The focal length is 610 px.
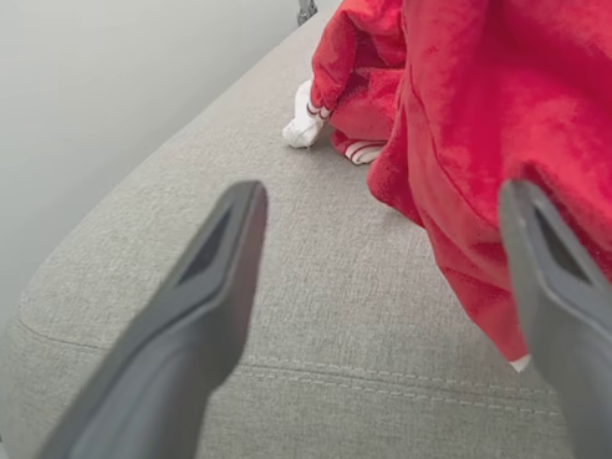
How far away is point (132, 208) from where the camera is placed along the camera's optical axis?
1.532 feet

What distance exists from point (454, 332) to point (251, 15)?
42.81 inches

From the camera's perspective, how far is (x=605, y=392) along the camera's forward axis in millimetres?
64

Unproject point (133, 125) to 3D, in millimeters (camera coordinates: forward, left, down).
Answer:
(945, 253, -159)

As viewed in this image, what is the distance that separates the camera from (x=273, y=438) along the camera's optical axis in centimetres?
32.9

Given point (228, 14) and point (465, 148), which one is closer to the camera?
point (465, 148)

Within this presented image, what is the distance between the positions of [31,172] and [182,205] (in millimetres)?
419

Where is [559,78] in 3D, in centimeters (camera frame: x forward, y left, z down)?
(14.2, -6.3, -3.7)

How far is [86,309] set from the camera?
1.311 ft

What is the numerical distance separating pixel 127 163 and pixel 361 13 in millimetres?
670

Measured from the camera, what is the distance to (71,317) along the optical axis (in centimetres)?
40.2

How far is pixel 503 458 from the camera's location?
0.918ft

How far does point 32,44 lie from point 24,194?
182mm

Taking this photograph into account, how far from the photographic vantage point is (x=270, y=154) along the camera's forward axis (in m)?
0.466

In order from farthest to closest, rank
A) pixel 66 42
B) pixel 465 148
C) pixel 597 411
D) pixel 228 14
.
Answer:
1. pixel 228 14
2. pixel 66 42
3. pixel 465 148
4. pixel 597 411

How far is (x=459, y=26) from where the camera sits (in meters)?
0.148

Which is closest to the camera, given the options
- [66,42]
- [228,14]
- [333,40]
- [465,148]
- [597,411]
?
[597,411]

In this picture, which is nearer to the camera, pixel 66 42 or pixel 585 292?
pixel 585 292

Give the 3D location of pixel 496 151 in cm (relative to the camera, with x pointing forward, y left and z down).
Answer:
(14.5, -4.8, -1.9)

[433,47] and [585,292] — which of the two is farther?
[433,47]

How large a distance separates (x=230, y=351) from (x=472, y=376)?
224 mm

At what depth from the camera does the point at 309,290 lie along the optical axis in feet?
1.131
